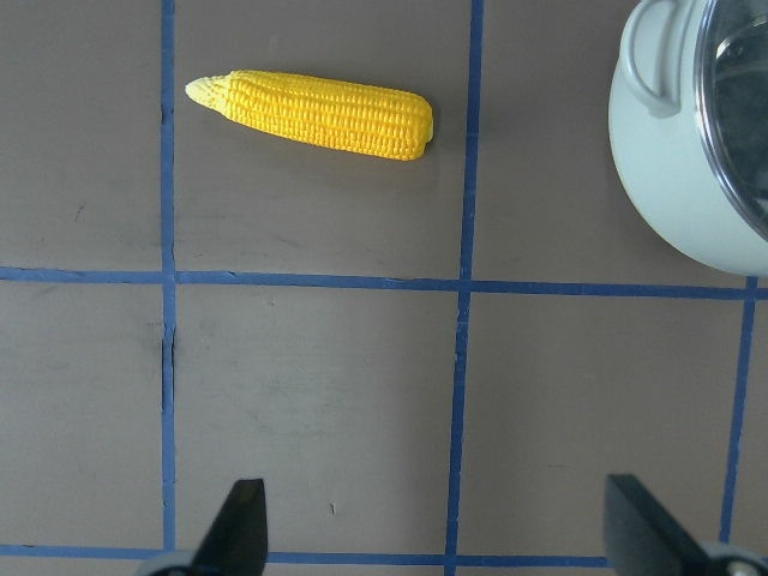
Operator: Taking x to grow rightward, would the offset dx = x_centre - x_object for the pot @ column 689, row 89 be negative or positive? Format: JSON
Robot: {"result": "negative"}
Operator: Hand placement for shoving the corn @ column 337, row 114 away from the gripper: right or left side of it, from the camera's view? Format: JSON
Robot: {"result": "right"}
